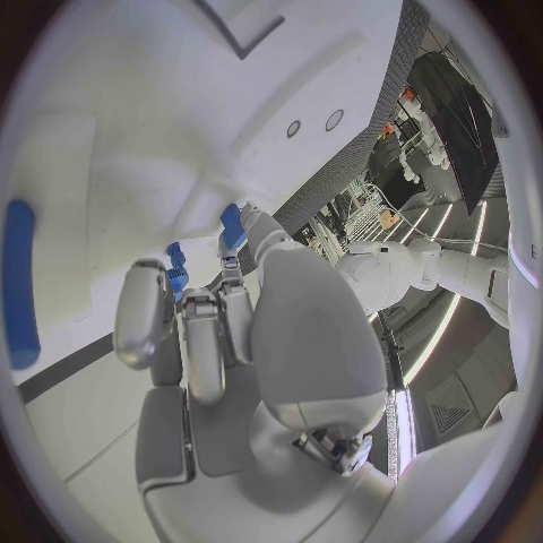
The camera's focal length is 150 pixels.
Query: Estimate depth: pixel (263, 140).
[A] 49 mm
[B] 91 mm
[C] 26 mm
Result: B
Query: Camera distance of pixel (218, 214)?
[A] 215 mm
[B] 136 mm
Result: B
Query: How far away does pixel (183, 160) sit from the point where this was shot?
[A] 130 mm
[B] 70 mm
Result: B
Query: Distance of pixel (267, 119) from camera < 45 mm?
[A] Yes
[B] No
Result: B
